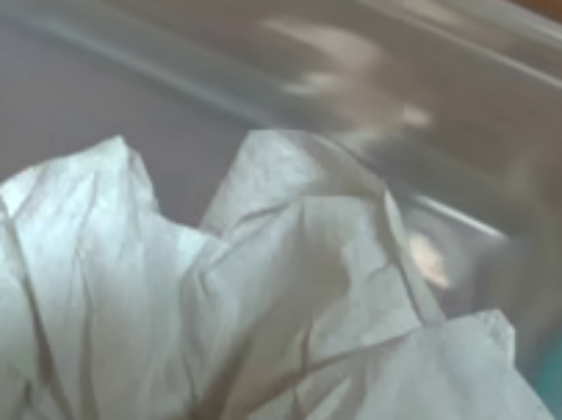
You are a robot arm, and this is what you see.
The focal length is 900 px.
Q: Of the surface at (x=433, y=92) and the surface at (x=29, y=418), which is a longer way from the camera?
A: the surface at (x=433, y=92)
Q: Is the surface at (x=538, y=23) farther from the camera than the surface at (x=200, y=399), or is it the other way around?
A: the surface at (x=538, y=23)
Q: Which of the surface at (x=164, y=31) or the surface at (x=236, y=330) is the shorter distance from the camera?
A: the surface at (x=236, y=330)
Q: What depth does the camera see the surface at (x=103, y=131) at?
A: about 33.3 cm
Q: How far is the surface at (x=236, y=330) located from the surface at (x=433, y=92)?
A: about 18.5 cm
